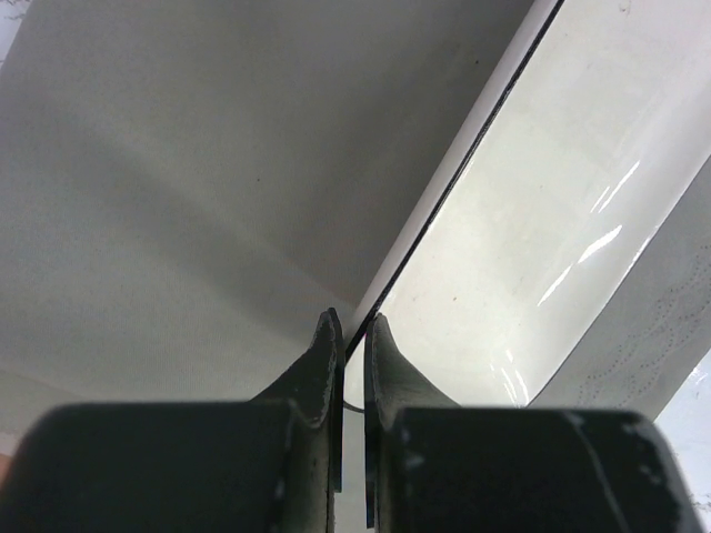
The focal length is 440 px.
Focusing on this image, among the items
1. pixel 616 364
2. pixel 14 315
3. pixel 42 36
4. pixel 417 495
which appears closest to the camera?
pixel 417 495

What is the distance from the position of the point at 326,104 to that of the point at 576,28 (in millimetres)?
110

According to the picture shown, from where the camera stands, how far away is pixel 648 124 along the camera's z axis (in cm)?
20.5

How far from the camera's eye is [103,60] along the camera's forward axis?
17.1cm

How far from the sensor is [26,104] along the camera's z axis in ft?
0.561

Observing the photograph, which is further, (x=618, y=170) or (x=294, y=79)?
(x=618, y=170)

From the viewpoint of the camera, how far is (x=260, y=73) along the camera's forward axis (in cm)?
18.1

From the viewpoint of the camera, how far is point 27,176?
179 millimetres

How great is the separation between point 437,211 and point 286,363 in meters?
0.109

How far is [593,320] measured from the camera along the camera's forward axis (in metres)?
0.247

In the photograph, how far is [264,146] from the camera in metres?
0.191

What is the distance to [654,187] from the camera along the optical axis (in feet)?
0.726

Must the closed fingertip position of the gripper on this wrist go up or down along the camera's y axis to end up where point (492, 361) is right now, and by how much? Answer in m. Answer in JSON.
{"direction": "down", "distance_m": 0.032}

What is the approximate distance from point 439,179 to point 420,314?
0.211 ft

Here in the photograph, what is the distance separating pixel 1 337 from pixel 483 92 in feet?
0.808

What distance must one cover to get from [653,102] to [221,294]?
222 mm

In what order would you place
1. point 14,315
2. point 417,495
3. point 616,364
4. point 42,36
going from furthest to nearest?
point 616,364
point 14,315
point 42,36
point 417,495

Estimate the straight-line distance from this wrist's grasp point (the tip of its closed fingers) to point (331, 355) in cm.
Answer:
4.8

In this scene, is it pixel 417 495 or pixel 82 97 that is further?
pixel 82 97

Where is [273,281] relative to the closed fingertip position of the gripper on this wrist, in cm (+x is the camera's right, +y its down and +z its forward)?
(-4.1, -1.2, 6.1)

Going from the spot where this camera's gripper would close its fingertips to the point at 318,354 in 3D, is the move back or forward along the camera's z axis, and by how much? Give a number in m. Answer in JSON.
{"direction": "back", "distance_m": 0.047}

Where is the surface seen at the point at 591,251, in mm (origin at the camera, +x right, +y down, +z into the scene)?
(120, -9, 226)

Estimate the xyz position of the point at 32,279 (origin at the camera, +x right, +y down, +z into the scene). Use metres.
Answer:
(-0.146, 0.005, 0.191)

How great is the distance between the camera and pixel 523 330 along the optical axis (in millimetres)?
233

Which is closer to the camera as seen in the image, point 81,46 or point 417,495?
point 417,495

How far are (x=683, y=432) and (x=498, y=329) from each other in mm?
192

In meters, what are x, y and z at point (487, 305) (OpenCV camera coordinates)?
(0.063, 0.019, 0.221)
